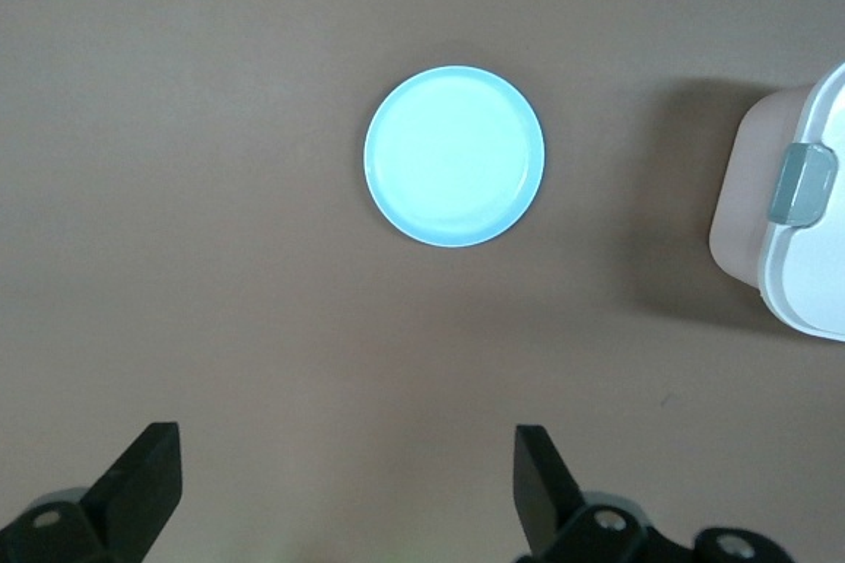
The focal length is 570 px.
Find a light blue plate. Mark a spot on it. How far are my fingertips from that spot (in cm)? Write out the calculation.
Where the fingertips would meet: at (347, 456), depth ≈ 16.4 cm
Light blue plate: at (454, 142), depth ≈ 59.4 cm
Forward = object depth - fingertip depth = 59.4 - 16.4 = 43.0 cm
Right of the fingertips ≈ 8.6 cm
Down from the fingertips ≈ -16.8 cm
Distance = √(forward² + right² + down²) = √(43.0² + 8.6² + (-16.8)²) = 47.0 cm
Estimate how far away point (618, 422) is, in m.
0.648
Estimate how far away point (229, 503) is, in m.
0.678
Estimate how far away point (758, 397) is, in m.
0.639
